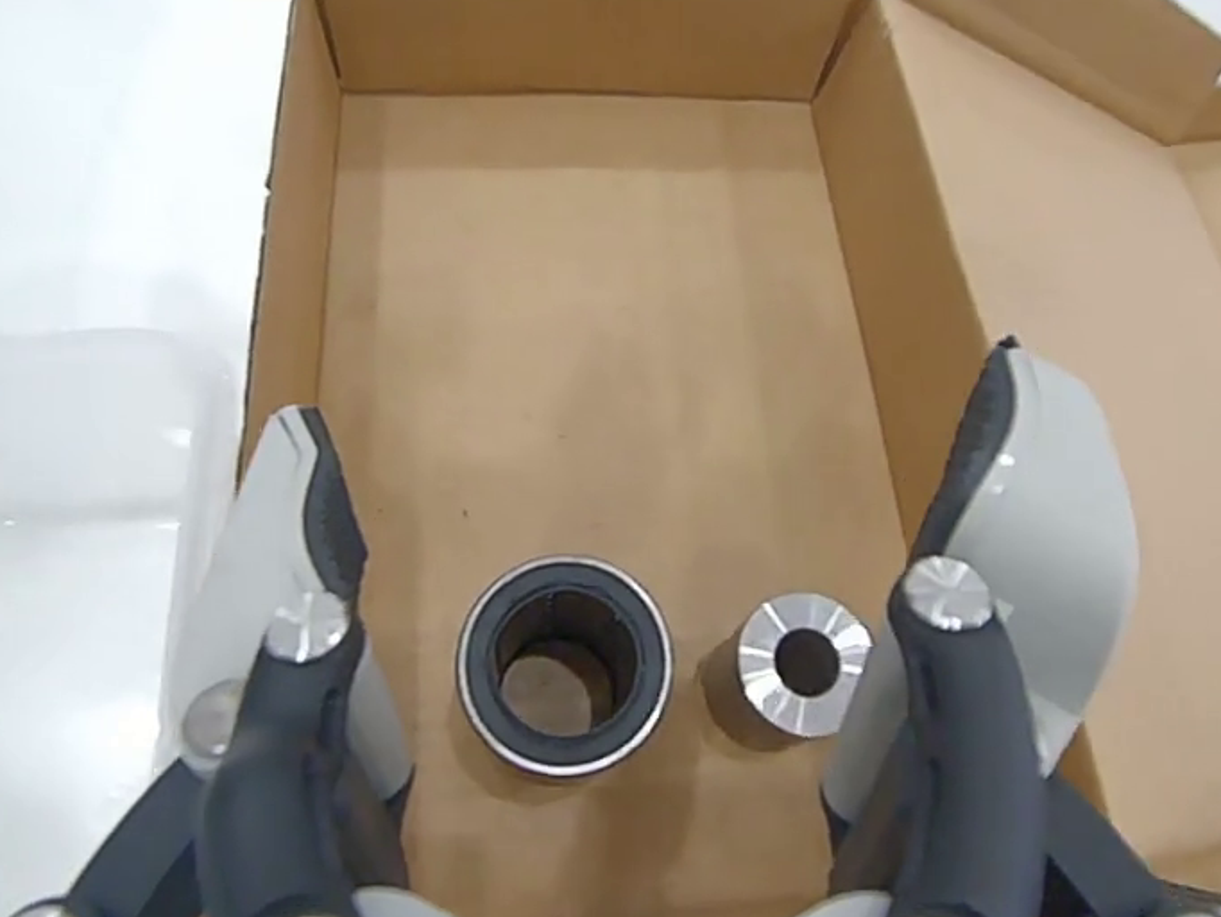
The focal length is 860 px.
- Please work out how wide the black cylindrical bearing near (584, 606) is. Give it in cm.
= 5.1
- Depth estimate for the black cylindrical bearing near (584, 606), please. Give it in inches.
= 8.7
